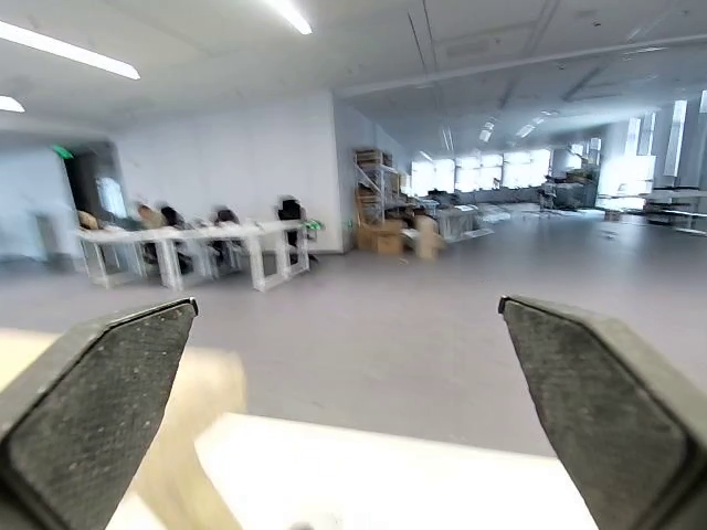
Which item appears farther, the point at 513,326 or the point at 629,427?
the point at 513,326

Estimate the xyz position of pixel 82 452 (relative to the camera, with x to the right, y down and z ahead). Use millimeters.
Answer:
(-46, 29, 58)

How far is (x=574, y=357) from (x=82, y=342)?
95mm

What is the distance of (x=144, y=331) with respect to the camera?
77mm

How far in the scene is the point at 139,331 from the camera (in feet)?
0.247

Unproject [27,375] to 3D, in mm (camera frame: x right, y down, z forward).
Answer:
(-54, 15, 56)

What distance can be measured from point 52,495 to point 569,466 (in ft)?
0.304

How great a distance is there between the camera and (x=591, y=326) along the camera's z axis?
65 millimetres

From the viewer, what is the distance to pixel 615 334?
6.3 cm

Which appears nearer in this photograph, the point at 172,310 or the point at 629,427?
the point at 629,427

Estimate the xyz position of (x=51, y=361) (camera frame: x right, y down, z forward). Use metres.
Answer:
(-0.053, 0.013, 0.059)

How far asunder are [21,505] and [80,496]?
0.035 feet

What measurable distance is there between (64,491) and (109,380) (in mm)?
20

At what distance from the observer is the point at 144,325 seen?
3.03 inches

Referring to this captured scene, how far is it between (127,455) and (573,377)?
0.305 ft

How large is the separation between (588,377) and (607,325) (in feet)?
0.036

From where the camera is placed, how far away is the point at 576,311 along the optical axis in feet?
0.232

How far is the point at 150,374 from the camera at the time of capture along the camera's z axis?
0.078 metres

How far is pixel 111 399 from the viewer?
6.6 centimetres

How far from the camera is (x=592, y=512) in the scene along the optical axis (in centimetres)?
6.2
